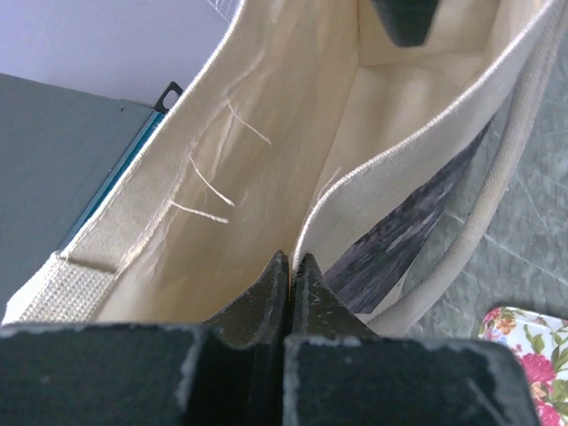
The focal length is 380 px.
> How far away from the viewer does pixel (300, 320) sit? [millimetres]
83 millimetres.
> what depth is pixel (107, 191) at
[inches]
8.4 inches.
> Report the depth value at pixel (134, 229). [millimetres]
136 millimetres.
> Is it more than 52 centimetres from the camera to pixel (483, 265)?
No.
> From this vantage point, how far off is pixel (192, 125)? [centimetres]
15.0 centimetres.
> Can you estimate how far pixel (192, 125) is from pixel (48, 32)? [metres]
0.412 metres.
